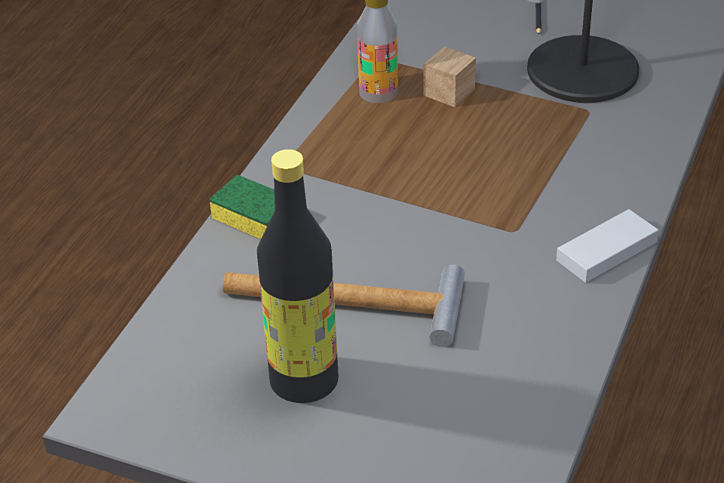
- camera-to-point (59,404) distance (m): 2.63
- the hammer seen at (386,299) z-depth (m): 1.63
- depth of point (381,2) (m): 1.87
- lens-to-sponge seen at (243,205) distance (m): 1.75
